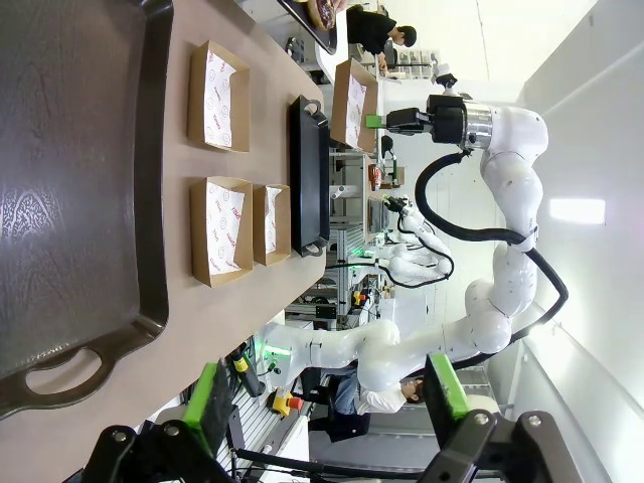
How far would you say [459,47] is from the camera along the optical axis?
12.765ft

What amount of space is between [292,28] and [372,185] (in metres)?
2.048

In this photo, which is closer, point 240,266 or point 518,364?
point 240,266

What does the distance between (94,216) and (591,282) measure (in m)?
3.339

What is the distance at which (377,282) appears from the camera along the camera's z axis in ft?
9.857

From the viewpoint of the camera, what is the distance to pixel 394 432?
4056 mm

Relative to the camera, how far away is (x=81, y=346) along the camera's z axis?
0.273 meters

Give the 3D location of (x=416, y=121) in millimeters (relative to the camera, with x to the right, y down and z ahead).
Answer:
(164, -217, 591)

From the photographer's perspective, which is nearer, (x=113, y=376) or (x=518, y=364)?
(x=113, y=376)

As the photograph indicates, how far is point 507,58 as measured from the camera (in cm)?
373.6

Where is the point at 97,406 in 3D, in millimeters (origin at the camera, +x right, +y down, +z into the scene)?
(-219, 156, 285)

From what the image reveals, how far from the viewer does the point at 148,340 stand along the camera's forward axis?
33.6 cm

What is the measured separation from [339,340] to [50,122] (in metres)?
0.935

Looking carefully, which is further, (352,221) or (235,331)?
(352,221)

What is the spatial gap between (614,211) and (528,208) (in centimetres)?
254.5

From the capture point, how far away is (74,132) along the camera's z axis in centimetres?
25.9

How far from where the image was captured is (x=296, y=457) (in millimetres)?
1200

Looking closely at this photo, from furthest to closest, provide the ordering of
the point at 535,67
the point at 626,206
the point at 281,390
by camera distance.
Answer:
the point at 535,67 > the point at 626,206 > the point at 281,390

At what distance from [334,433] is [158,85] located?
3.763 metres

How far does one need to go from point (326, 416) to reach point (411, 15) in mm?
4759

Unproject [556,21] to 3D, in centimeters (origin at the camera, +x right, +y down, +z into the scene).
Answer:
(258.8, -247.1, 284.1)

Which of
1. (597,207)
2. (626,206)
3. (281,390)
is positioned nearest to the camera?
(281,390)

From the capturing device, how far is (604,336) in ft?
7.129
